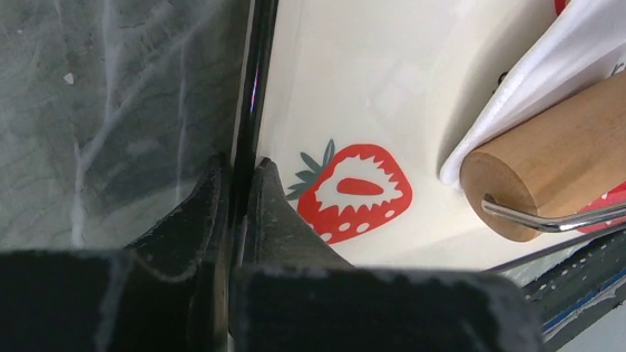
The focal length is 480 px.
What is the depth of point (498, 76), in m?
0.195
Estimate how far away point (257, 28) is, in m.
0.132
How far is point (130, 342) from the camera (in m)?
0.037
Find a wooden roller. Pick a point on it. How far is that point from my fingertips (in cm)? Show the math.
Where the fingertips would meet: pixel (247, 170), depth: about 14.9 cm
Wooden roller: pixel (578, 149), depth: about 18.1 cm
Ahead = object depth - fingertip depth = 18.1 - 14.9 = 3.2 cm
Right of the fingertips: about 12.5 cm
Down from the fingertips: about -0.4 cm
Distance = sqrt(ahead^2 + right^2 + down^2) = sqrt(3.2^2 + 12.5^2 + (-0.4)^2) = 12.9 cm
